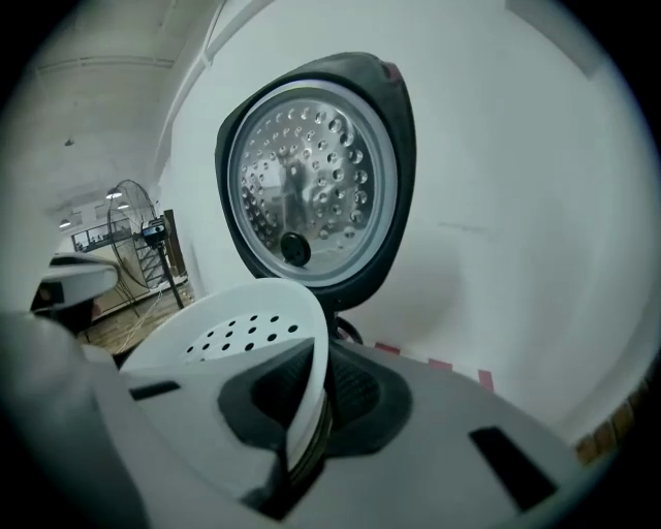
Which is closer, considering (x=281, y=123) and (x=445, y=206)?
(x=281, y=123)

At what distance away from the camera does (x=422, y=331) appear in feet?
0.993

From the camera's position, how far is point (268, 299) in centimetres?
15.4

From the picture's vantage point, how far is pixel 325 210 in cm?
15.3

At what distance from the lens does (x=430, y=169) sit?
215 millimetres

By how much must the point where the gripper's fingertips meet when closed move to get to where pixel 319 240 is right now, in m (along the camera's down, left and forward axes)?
(-0.079, -0.002, 0.066)

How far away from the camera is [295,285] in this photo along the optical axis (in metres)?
0.137

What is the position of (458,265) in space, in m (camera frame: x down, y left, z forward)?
(0.003, -0.246, 0.234)

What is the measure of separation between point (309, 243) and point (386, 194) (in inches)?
3.99

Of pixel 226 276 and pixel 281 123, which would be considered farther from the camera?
pixel 226 276

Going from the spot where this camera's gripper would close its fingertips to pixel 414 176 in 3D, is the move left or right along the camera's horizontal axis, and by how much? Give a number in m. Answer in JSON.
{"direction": "right", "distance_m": 0.069}

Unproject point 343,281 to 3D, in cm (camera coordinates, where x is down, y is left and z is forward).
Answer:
(1.9, -2.1, 16.5)

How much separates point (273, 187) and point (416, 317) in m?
0.364

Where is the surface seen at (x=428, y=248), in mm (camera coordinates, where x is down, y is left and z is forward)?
(-28, -193, 258)

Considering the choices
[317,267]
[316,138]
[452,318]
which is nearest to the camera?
[316,138]

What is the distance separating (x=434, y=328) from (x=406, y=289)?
0.369 feet

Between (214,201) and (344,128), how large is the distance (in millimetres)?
772

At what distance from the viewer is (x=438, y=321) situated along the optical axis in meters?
0.279

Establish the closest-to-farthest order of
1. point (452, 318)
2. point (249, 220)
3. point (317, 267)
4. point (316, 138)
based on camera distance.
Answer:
point (316, 138)
point (317, 267)
point (249, 220)
point (452, 318)

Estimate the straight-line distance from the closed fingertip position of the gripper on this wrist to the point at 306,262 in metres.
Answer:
0.105

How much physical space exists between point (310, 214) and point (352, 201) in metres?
0.050

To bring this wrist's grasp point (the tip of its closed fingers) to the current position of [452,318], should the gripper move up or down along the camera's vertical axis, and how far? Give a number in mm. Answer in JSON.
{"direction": "down", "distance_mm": 62}

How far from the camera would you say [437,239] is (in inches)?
9.61

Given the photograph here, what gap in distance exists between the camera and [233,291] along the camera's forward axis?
16.6 centimetres

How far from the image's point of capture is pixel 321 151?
12.7cm

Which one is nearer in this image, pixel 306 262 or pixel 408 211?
pixel 408 211

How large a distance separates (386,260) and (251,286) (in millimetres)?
138
